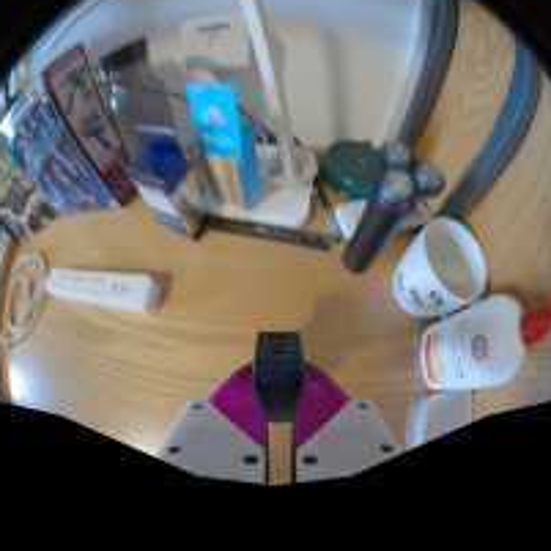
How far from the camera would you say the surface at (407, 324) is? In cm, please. 25.3 centimeters
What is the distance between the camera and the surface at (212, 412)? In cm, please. 9.2 centimeters
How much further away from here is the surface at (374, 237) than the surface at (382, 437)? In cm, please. 13.6 centimeters
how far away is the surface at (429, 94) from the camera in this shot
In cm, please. 21.6 centimeters
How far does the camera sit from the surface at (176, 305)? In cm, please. 26.4 centimeters
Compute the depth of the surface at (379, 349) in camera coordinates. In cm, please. 24.3 centimeters
